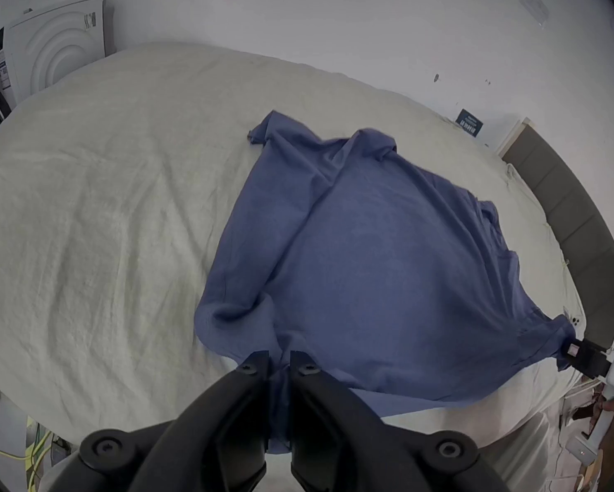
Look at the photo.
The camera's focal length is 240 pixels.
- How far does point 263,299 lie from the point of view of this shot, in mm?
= 202
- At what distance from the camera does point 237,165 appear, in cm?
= 29.4
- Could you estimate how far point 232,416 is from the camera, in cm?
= 5.9
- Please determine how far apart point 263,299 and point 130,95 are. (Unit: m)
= 0.503
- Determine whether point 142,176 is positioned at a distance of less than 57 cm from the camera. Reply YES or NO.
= YES
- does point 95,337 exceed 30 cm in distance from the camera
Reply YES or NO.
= NO
